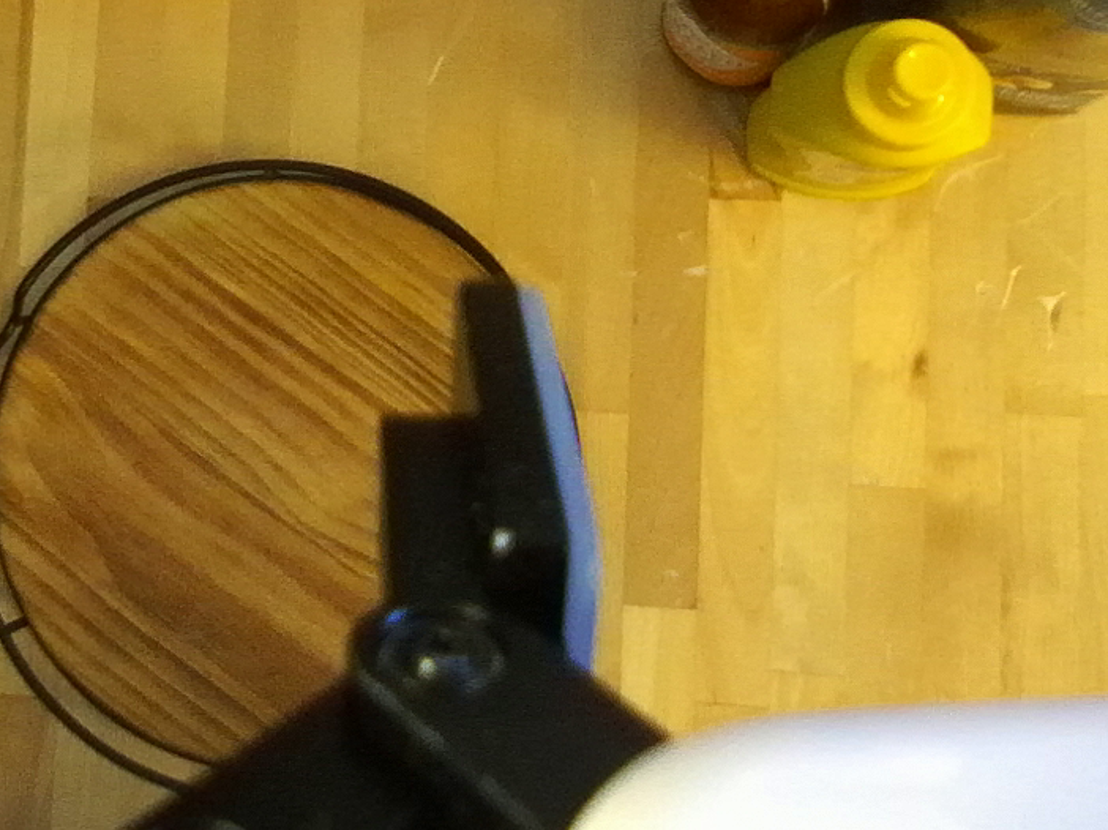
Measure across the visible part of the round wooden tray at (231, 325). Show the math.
Actual span ≈ 24.1 cm
Opposite edges: (76, 731), (306, 163)
Apparent span = sqrt((306 - 76)^2 + (731 - 163)^2) = 613 px
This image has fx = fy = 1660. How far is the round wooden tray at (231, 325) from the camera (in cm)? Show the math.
Distance = focal length * actual span / apparent span = 1660 * 24.1 / 613 = 65.3 cm
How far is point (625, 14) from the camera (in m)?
0.67
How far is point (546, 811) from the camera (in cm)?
9.3
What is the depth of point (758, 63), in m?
0.59
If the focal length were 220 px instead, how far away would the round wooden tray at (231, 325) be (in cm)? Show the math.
Distance = focal length * actual span / apparent span = 220 * 24.1 / 613 = 8.6 cm
